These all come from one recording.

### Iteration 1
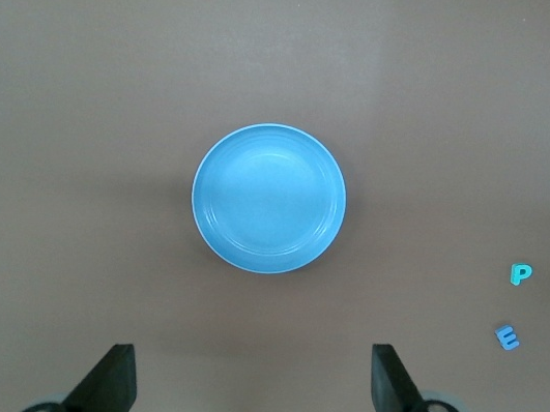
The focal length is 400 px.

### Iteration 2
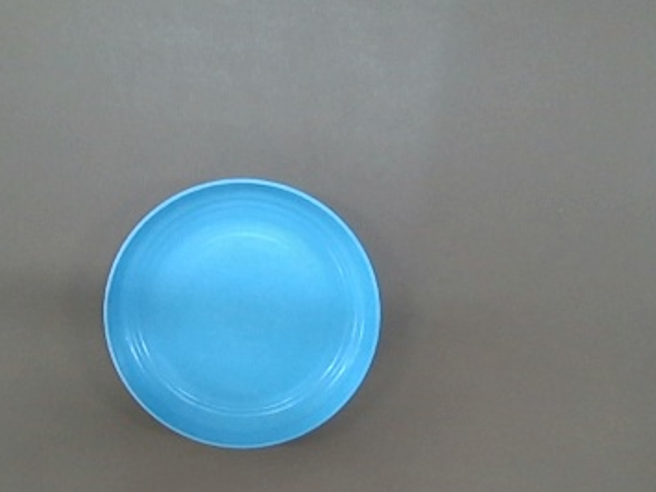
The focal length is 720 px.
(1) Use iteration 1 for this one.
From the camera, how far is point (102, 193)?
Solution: about 53.3 cm
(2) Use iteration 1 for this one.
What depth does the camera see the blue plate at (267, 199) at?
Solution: about 53.5 cm
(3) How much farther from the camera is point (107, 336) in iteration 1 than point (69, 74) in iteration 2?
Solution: 8.1 cm
